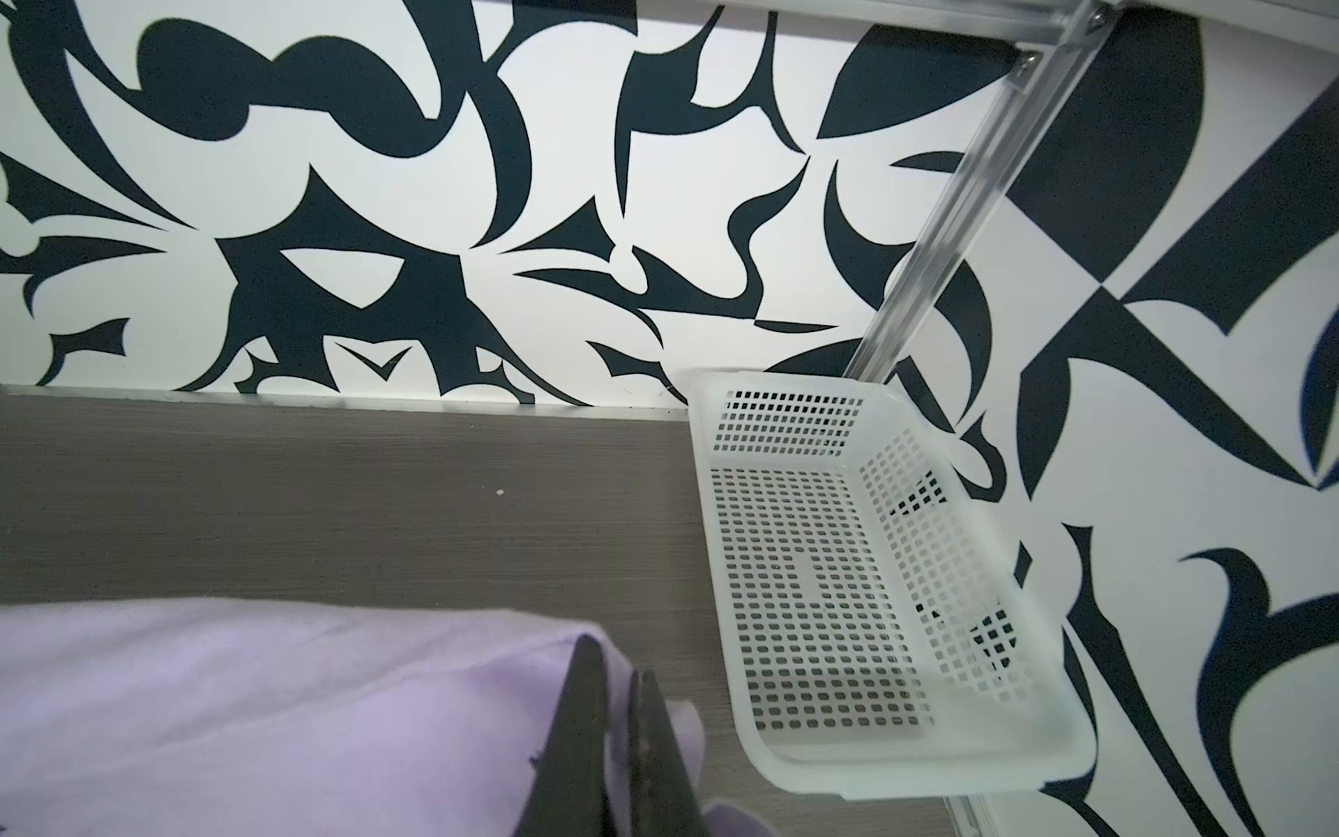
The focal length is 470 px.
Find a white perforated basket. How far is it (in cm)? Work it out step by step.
Location: (899, 684)
Edge pixels: (859, 382), (924, 795)
Span in pixels = sqrt((924 - 859)^2 + (795 - 382)^2) = 418 px
True span: about 36.0 cm
Depth = focal length * true span / span in pixels = 470 * 36.0 / 418 = 40.5 cm
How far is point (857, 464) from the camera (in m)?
0.570
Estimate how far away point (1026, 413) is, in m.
0.393
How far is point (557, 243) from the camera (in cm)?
47.9
